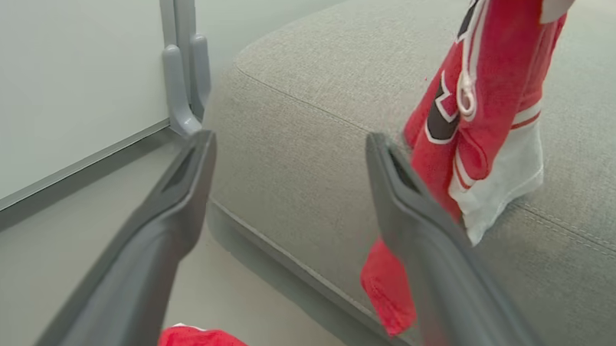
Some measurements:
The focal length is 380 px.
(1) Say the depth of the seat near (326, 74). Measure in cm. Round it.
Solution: Maybe 45 centimeters.
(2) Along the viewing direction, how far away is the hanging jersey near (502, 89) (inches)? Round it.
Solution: About 8 inches.
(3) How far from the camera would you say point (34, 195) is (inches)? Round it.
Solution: About 27 inches from the camera.
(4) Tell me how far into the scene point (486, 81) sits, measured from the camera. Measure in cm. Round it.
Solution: Roughly 19 centimeters.
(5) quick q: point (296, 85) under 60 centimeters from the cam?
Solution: yes
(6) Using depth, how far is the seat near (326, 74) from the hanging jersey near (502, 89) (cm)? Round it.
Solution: ~28 centimeters
